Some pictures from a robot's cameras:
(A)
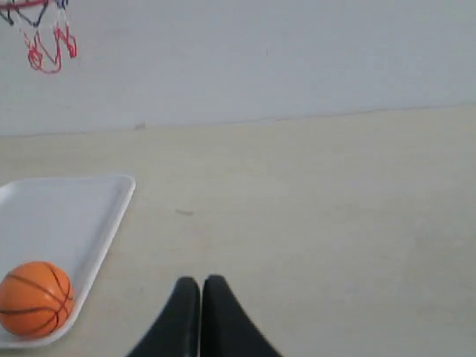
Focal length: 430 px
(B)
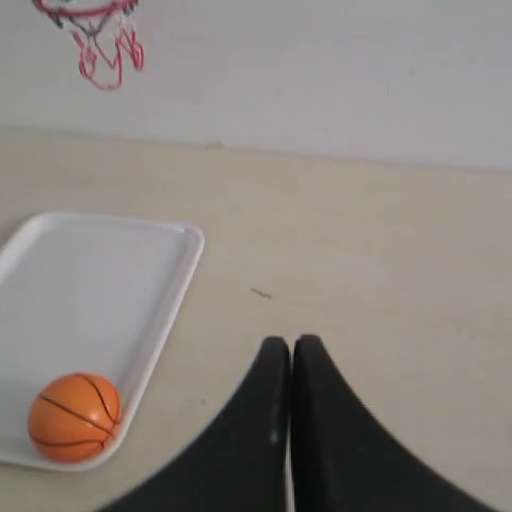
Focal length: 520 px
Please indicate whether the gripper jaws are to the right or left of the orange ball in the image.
right
